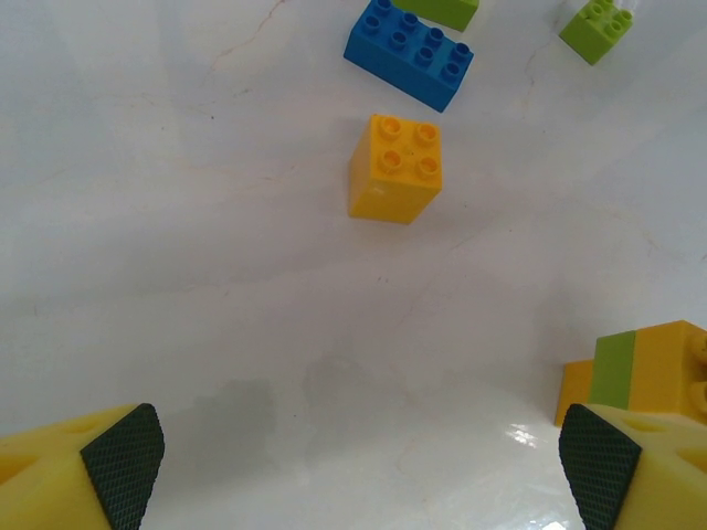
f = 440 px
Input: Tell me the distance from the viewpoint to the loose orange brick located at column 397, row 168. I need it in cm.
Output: 17.5 centimetres
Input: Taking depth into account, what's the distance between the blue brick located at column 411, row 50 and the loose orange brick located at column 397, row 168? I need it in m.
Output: 0.092 metres
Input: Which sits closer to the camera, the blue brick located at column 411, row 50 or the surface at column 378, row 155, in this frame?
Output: The surface at column 378, row 155
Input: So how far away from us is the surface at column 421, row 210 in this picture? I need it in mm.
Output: 200 millimetres
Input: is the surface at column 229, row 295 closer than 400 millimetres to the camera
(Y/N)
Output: Y
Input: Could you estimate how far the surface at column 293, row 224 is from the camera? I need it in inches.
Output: 7.9 inches
